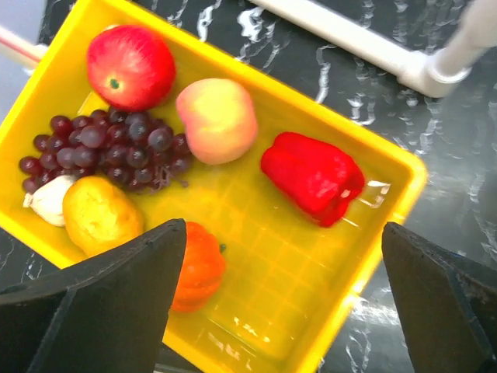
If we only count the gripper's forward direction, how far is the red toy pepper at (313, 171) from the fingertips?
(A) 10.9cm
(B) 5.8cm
(A) 10.9cm
